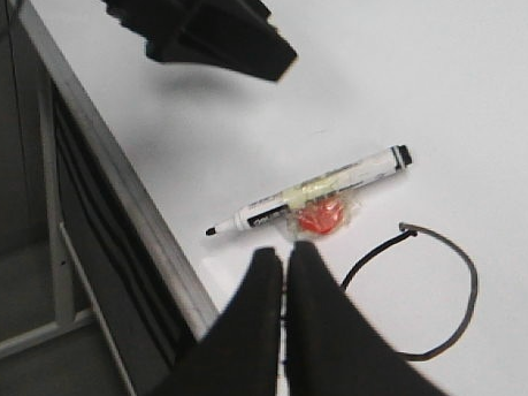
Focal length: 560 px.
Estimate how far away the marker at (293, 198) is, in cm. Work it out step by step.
True span ≈ 13.7 cm
Edge pixels: (206, 233), (408, 154)
Span in the image = √((408 - 206)² + (233 - 154)²) = 217 px
Distance = focal length × true span / span in the image = 560 × 13.7 / 217 = 35.4 cm
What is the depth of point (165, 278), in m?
0.373
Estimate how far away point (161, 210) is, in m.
0.407
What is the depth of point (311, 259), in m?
0.103
